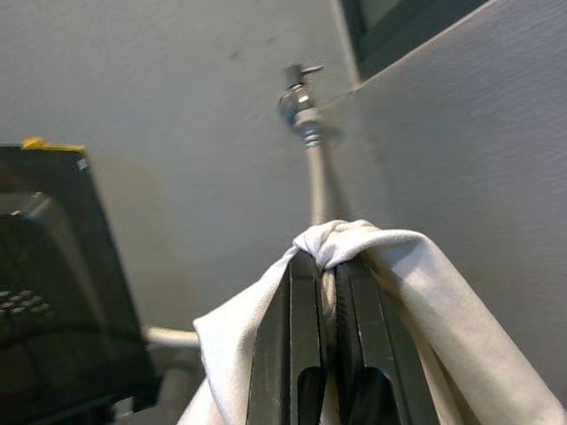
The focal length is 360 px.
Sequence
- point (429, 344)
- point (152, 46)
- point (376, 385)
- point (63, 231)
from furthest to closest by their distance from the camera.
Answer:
1. point (152, 46)
2. point (63, 231)
3. point (429, 344)
4. point (376, 385)

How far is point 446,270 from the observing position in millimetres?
93

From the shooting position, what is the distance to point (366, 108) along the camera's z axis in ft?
1.736

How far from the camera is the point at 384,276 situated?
0.320 ft

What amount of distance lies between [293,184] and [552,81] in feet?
1.098

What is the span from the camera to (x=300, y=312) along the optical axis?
0.077 m

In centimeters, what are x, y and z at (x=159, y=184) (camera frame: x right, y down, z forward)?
(-17.4, -3.3, 50.1)

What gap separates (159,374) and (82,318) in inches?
4.06

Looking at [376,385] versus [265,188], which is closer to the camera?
[376,385]

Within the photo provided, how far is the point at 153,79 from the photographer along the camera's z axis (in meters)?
0.495

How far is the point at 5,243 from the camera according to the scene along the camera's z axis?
0.333m

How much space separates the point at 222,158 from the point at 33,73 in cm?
26.2

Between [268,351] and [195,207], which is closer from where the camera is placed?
[268,351]

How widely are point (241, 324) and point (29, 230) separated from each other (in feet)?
1.104

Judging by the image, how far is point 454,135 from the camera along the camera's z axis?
1.225 ft

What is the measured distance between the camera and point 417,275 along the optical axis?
9.4 cm

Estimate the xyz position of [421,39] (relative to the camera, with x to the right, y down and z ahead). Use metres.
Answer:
(0.153, -0.189, 0.399)

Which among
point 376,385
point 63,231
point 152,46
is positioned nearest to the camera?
point 376,385

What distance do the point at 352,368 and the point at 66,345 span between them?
1.261ft

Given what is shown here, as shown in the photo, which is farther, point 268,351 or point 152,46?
point 152,46

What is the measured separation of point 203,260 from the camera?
0.516 metres

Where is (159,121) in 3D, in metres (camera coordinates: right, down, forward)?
(-0.174, -0.121, 0.499)

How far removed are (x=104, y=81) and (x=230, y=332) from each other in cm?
49.2
